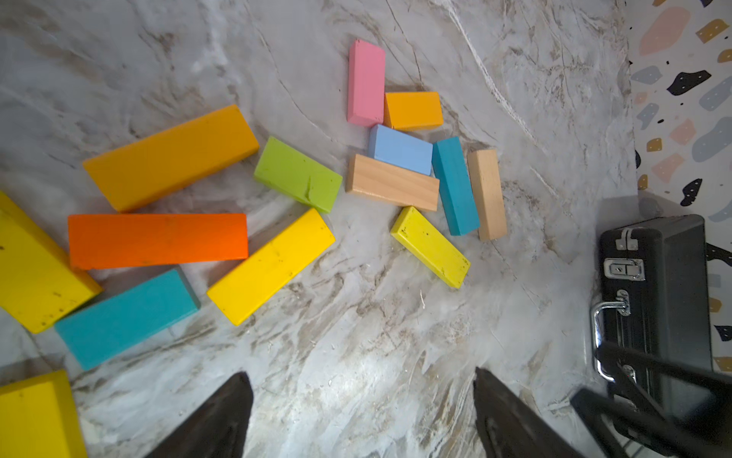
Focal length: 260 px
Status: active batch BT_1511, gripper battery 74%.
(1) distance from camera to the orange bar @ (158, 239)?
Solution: 15.7 cm.
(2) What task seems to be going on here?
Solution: It looks like a gripper is being used to pick up or arrange colored blocks on a marbled surface.
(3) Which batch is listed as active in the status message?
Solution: The active batch is BT_1511.
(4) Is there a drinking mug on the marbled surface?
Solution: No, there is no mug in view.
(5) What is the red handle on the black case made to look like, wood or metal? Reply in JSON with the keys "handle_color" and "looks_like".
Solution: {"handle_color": "silver, not red", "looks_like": "metal"}
